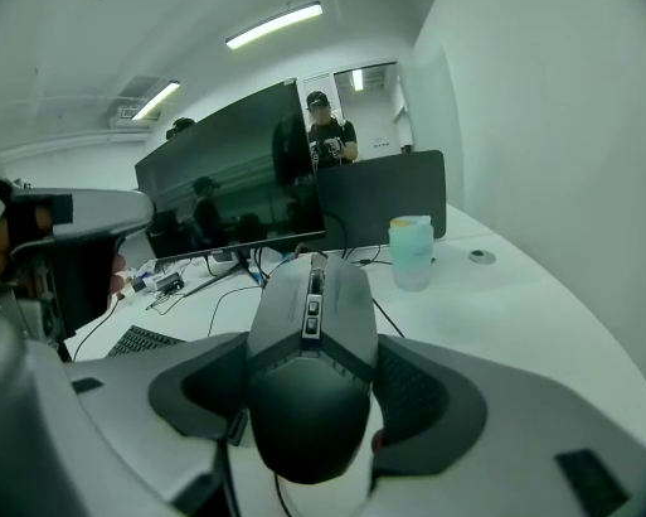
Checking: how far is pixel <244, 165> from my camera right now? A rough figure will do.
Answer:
approx. 382 mm
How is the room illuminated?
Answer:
By bright ceiling tube lights.
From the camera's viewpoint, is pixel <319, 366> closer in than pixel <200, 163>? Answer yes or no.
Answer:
yes
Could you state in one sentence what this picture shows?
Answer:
The picture shows a gripper holding a computer mouse over a white desk with a monitor, a keyboard and a cup, while a person stands in the background.
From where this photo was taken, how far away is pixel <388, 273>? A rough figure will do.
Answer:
approx. 428 mm
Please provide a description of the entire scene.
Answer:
A grey and black computer mouse is held close to the camera between the jaws of a gripper, above a white desk. On the desk are a dark monitor, a keyboard, cables and a translucent light-blue cup, with a dark panel standing behind them. A person in a dark cap and dark shirt is visible in the background of the white-walled room.
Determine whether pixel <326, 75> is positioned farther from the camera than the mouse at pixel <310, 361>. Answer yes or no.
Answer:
yes
